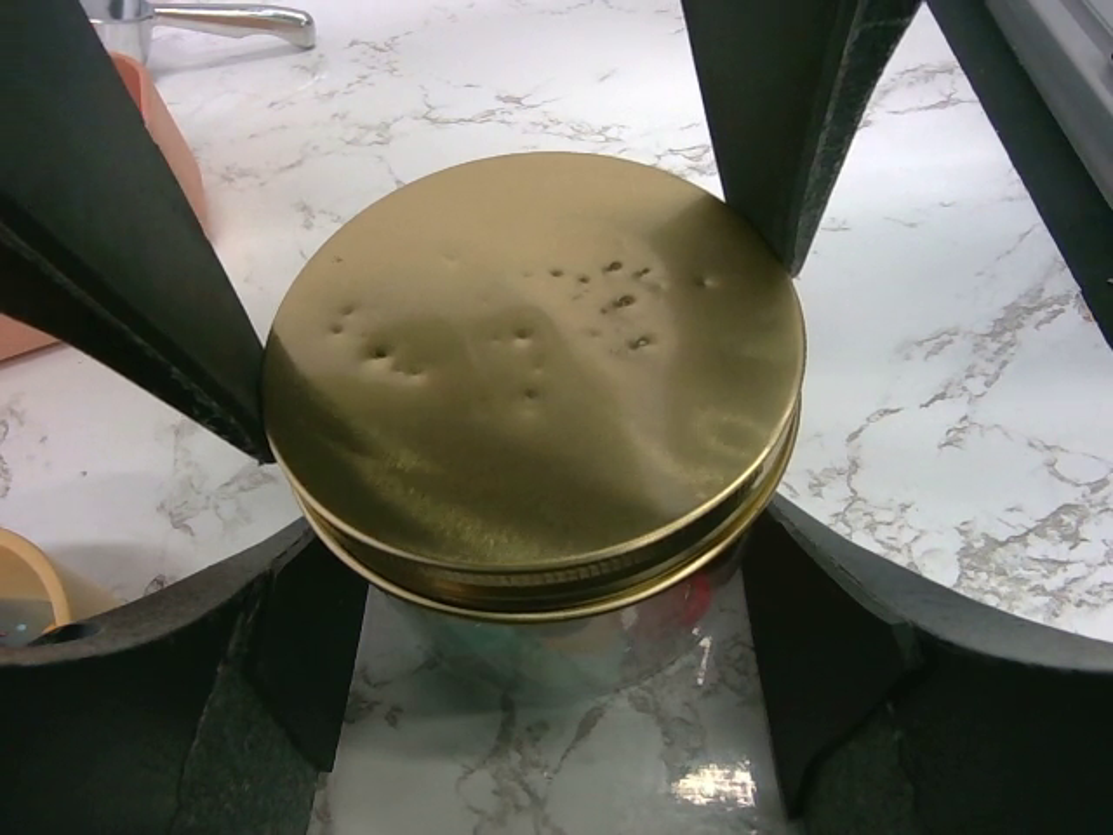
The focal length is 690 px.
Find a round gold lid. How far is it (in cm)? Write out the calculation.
Location: (534, 366)
Edges: (265, 368), (802, 368)
Size in pixels = 802 − 265 = 537 px
True size ≈ 7.8 cm
Depth = focal length × true size ÷ size in pixels = 690 × 7.8 ÷ 537 = 10.0 cm
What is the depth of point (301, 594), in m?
0.105
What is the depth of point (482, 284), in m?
0.107
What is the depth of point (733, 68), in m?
0.099
